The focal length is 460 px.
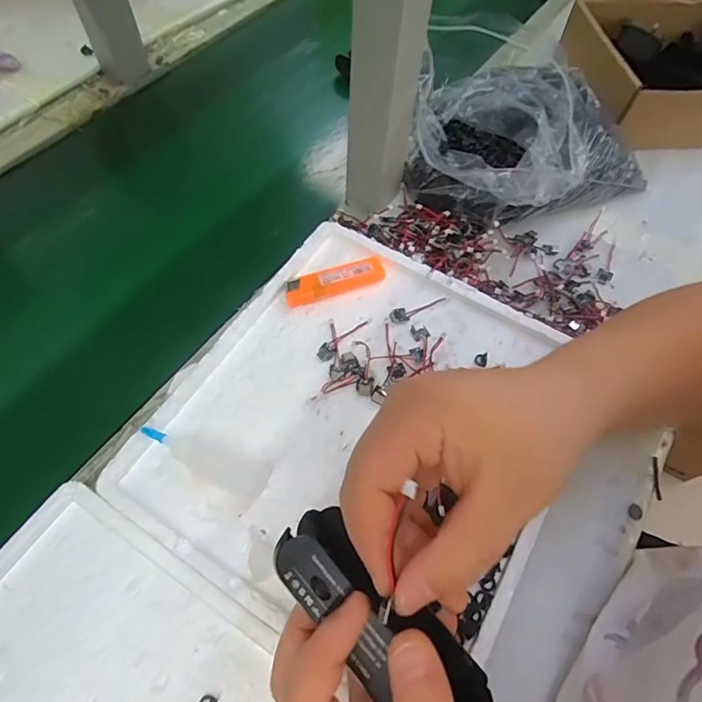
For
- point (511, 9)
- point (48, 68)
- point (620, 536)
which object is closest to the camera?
point (620, 536)

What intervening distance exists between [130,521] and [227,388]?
0.102 m

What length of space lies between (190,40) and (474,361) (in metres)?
0.543

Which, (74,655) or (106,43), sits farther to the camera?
(106,43)

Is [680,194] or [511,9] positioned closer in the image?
[680,194]

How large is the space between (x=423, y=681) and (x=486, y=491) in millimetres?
68

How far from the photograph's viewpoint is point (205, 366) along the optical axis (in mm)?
336

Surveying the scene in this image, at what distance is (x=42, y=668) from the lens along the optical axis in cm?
25.1

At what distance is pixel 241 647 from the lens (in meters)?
0.258

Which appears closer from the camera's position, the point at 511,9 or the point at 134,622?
the point at 134,622

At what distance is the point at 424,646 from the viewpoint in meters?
0.165

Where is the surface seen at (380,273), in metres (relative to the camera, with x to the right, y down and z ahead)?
(0.024, -0.063, 0.375)

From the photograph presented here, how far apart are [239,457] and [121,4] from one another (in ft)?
1.642

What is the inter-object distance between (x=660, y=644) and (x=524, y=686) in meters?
0.099

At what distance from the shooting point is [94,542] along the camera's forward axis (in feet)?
0.912

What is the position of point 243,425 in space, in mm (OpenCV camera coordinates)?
(-74, 52, 320)

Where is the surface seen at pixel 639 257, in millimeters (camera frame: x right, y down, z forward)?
(271, -88, 435)

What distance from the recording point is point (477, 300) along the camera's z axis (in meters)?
0.368

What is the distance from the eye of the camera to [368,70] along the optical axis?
1.107 ft

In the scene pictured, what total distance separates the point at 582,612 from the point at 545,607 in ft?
0.074

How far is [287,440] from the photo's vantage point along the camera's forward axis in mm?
319

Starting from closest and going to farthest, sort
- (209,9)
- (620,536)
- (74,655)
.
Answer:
1. (74,655)
2. (620,536)
3. (209,9)

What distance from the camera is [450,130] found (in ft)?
1.486
